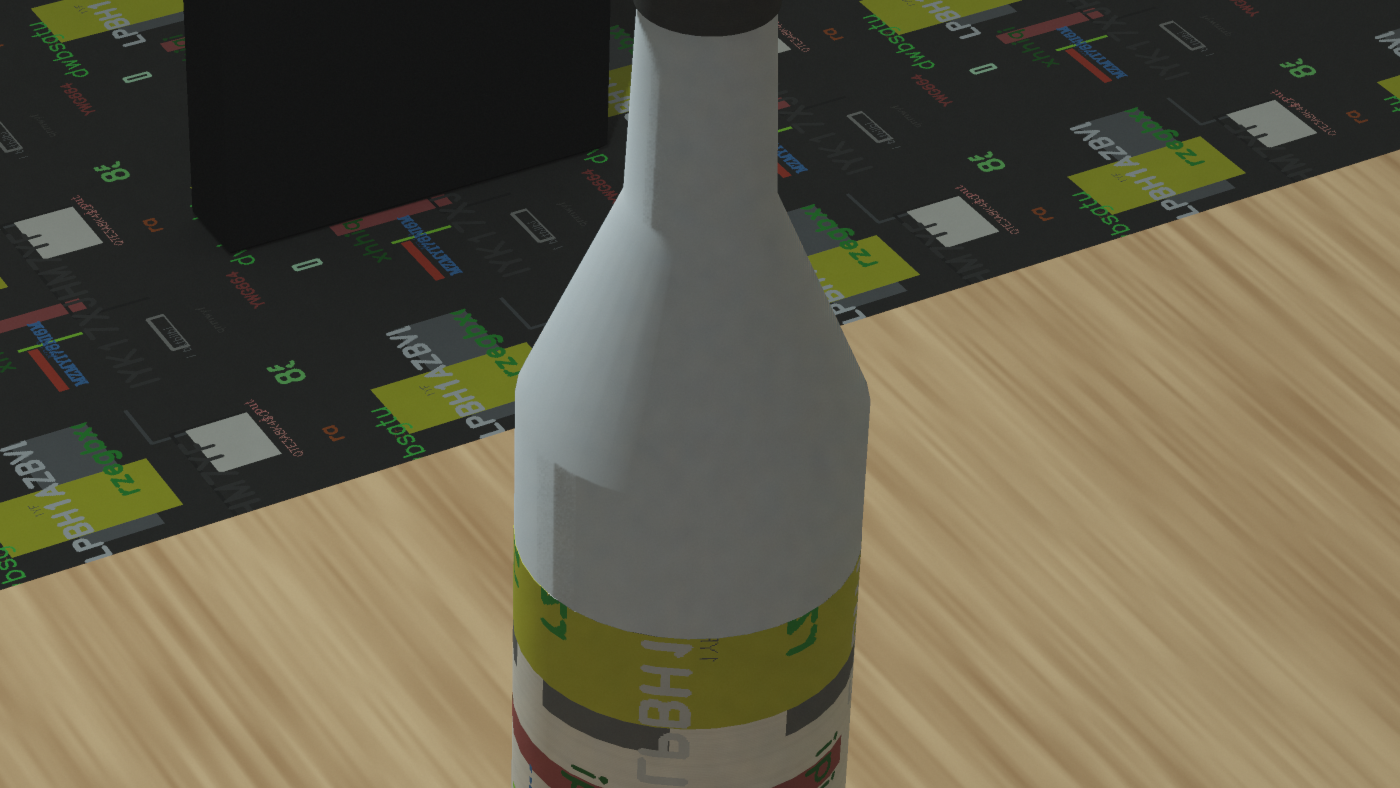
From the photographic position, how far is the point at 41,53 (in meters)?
2.651

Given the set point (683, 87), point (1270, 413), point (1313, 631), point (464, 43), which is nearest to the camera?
point (683, 87)

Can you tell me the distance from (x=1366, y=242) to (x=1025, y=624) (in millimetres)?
224

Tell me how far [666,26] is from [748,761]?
173mm

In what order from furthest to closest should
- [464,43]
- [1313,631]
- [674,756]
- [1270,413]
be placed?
[464,43], [1270,413], [1313,631], [674,756]

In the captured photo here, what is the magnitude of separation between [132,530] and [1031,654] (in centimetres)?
117.2

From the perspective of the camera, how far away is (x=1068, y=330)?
50.52 inches

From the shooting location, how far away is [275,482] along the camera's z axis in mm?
2303

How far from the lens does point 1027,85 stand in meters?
2.656

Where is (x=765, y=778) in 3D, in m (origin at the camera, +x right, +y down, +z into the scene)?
(0.014, 0.084, 0.948)

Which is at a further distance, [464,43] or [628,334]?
[464,43]

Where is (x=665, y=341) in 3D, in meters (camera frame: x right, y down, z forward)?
(-0.007, -0.011, 0.892)

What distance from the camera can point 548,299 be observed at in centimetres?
245.1

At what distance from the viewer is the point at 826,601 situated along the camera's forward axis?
0.932 metres

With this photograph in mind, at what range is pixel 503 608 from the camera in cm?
116.7

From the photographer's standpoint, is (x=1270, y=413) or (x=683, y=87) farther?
(x=1270, y=413)

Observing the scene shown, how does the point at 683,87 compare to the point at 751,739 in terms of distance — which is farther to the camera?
the point at 751,739

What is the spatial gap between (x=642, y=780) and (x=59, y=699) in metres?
0.242

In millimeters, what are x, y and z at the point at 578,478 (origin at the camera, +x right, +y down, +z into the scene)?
(-25, 18, 905)

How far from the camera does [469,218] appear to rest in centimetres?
251.7

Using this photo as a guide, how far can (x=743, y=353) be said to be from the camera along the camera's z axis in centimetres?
89.4

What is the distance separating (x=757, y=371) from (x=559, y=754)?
0.110 m

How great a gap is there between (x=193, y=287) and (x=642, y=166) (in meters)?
1.589
